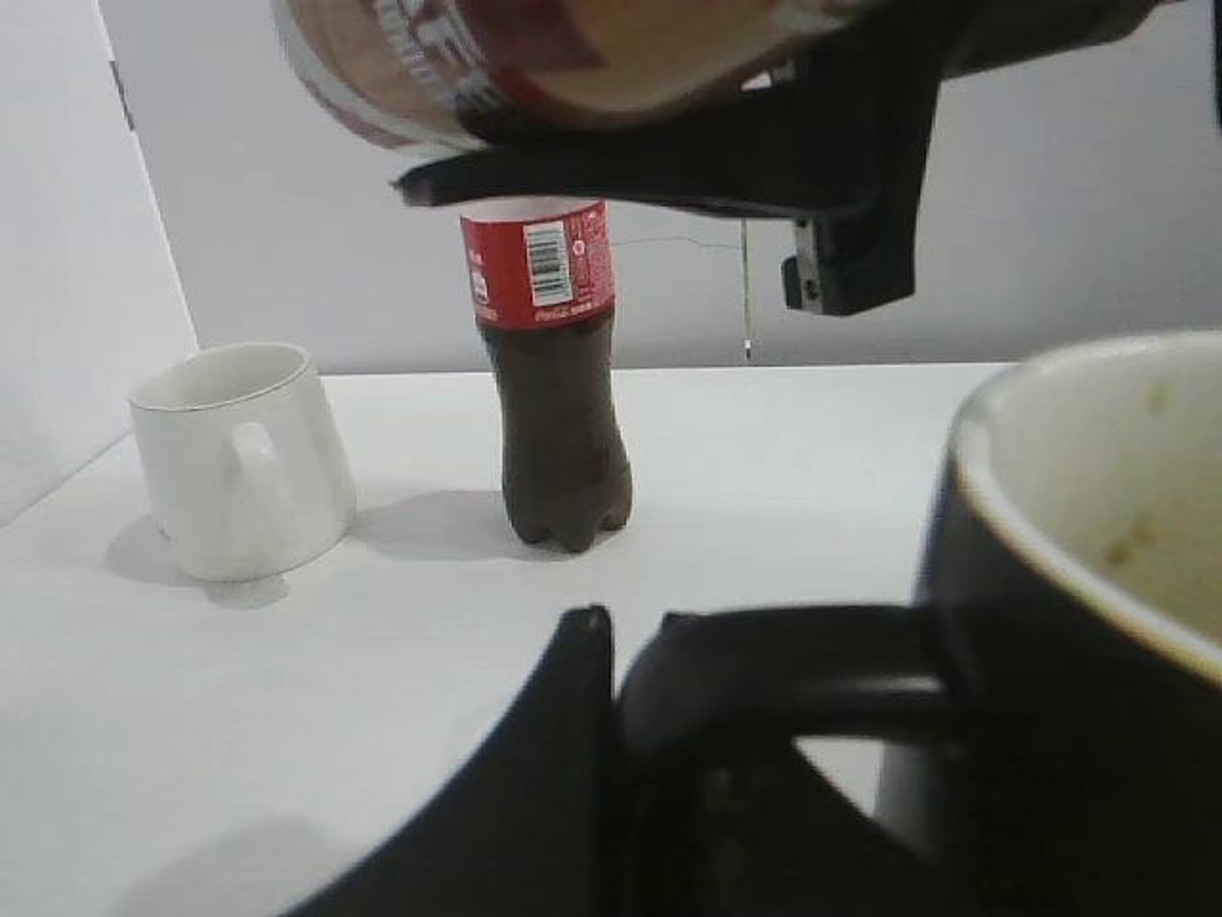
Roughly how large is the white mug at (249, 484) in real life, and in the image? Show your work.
Real size: about 11.9 cm
Endpoints: (205, 351), (279, 572)
Size in the image = sqrt((279 - 205)^2 + (572 - 351)^2) = 233 px
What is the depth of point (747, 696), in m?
0.074
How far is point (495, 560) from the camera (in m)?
0.434
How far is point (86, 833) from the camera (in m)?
0.308
